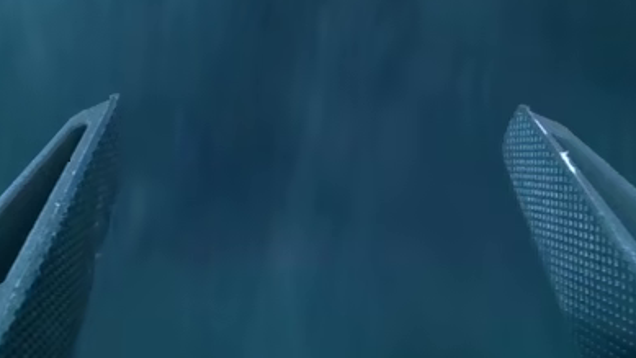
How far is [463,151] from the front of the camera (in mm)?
294

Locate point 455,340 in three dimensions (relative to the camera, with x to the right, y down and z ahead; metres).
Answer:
(0.075, 0.089, 0.305)

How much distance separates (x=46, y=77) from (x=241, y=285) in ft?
0.603

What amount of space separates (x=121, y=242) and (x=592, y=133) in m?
0.279

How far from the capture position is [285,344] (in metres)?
0.323

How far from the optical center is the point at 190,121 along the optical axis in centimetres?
31.7

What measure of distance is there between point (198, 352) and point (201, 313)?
2.6 centimetres

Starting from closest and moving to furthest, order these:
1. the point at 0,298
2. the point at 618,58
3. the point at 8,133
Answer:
1. the point at 0,298
2. the point at 618,58
3. the point at 8,133

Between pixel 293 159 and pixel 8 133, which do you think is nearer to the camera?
pixel 293 159

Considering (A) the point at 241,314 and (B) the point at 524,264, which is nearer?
(B) the point at 524,264

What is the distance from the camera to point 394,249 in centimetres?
30.5

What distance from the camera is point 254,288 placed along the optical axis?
0.322 metres

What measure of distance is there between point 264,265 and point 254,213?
0.032 metres

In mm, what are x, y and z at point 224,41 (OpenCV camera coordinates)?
(-55, -81, 308)

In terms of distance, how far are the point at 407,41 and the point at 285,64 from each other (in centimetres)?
7.0

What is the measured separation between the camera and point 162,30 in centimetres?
31.3

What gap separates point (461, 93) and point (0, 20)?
0.296 m

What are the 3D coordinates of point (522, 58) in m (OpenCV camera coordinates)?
(0.107, -0.064, 0.284)

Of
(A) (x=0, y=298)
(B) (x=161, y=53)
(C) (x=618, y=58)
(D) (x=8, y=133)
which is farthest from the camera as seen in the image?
(D) (x=8, y=133)

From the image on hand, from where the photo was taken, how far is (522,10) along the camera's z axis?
281 millimetres

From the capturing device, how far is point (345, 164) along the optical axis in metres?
0.304

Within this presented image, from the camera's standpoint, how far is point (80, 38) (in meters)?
0.322
